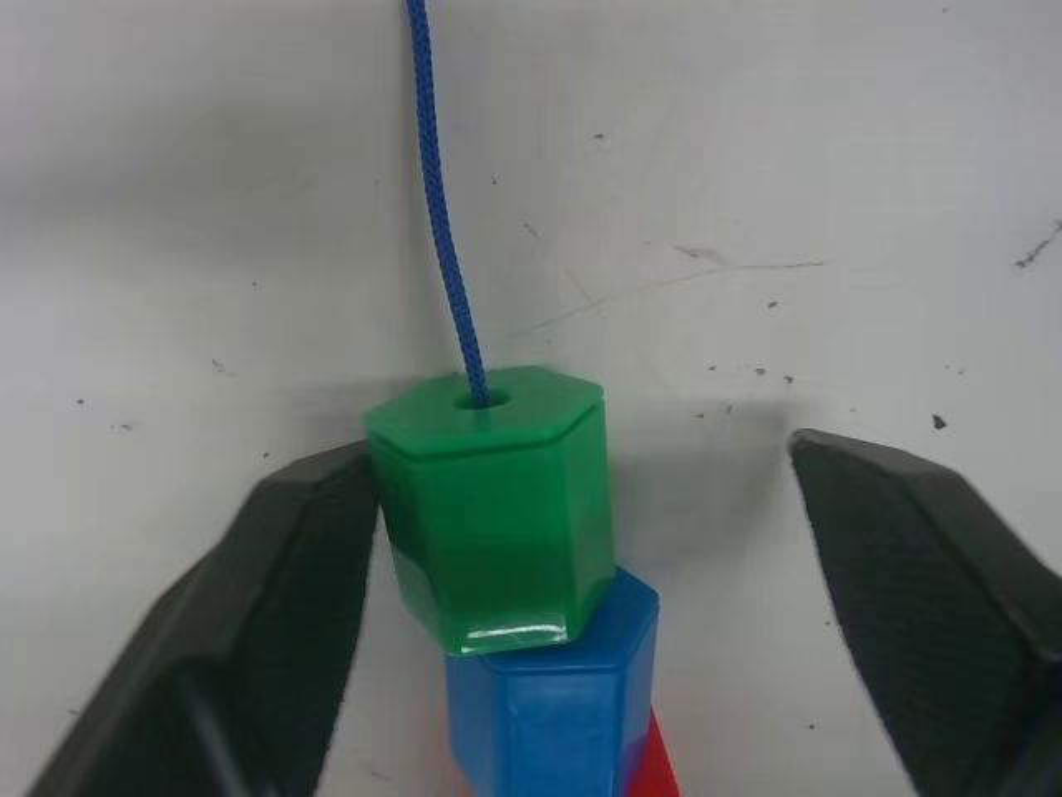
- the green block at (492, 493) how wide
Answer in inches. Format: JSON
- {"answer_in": 1.2}
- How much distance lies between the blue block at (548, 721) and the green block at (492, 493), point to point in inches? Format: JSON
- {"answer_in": 1.4}
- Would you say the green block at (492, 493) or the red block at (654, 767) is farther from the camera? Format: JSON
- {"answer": "red block"}
